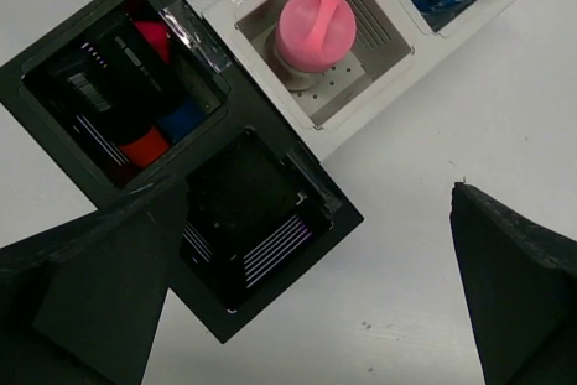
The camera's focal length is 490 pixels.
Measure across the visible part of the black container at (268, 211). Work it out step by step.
Actual size ≈ 18.5 cm
Edge pixels: (67, 20), (295, 280)
Size in pixels = √((295 − 67)² + (280 − 20)²) = 346 px
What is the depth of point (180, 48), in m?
0.287
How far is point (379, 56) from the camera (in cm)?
34.0
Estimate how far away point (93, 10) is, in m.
0.251
